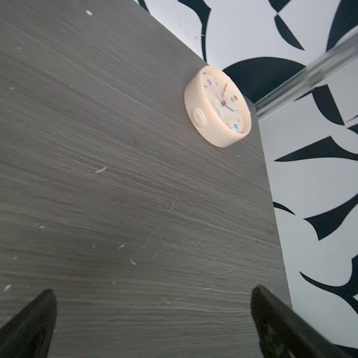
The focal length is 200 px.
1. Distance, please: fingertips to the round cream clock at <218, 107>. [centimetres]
Around 27.1 centimetres
